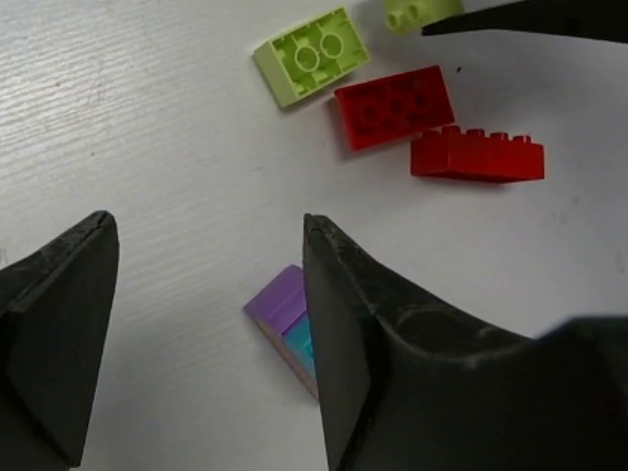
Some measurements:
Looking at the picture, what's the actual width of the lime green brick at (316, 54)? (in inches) 1.3 inches.
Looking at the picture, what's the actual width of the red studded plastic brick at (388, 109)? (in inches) 1.2 inches.
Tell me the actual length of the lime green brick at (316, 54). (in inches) 2.0 inches.
